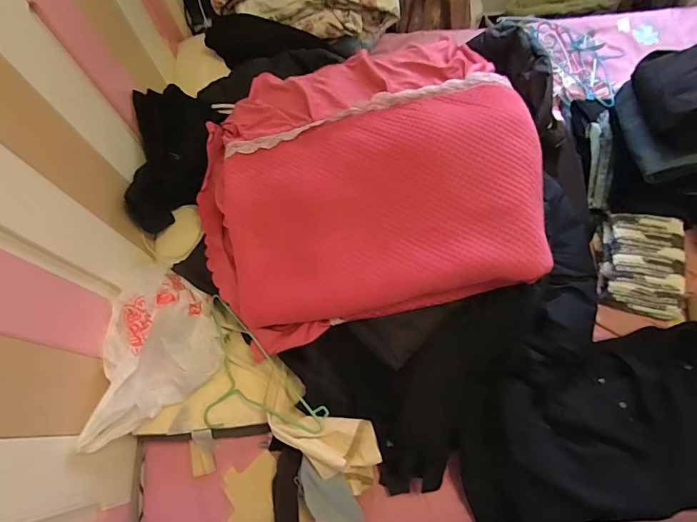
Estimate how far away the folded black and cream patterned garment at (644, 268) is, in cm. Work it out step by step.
Endpoints: (640, 214), (640, 315)
Real size ≈ 25.5 cm
Size in pixels = 315 - 214 = 101 px
Focal length ≈ 400 px
Depth = focal length · real size / size in pixels = 400 · 25.5 / 101 = 101.0 cm
